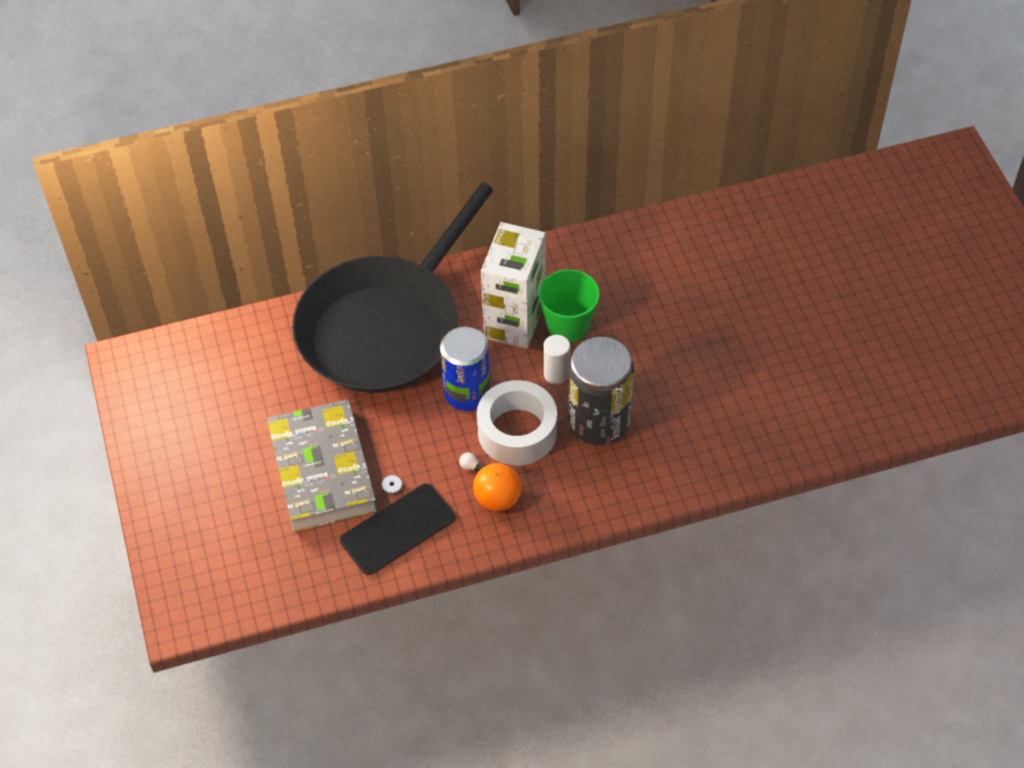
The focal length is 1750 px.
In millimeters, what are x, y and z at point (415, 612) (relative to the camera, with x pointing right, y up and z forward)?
(-165, -391, 2999)

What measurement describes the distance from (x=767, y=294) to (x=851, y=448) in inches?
11.35

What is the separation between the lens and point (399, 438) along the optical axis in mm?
2475

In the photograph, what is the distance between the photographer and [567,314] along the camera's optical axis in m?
2.589

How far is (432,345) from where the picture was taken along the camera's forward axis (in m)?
2.561

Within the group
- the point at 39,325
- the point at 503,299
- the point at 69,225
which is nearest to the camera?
the point at 503,299

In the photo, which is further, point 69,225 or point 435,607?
point 435,607

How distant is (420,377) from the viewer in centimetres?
252.6

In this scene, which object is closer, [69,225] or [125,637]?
[69,225]

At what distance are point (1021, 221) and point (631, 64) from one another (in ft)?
2.187

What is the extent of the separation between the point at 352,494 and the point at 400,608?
0.660m

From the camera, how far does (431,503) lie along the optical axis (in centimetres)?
240.5

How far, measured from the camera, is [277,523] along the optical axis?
240.0 centimetres

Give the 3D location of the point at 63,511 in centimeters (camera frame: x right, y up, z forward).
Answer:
(-80.0, -22.7, 312.3)

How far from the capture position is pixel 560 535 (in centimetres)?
238.3

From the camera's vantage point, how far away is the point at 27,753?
112.80 inches

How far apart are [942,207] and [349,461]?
100.5cm
